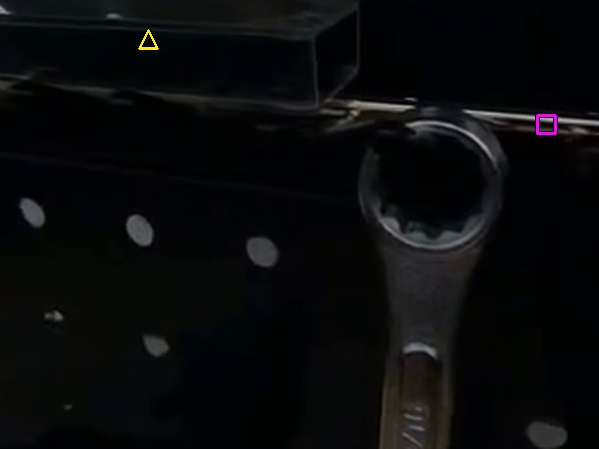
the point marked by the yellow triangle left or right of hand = left
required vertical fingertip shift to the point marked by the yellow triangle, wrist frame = 4.5 cm up
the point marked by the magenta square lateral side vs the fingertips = right
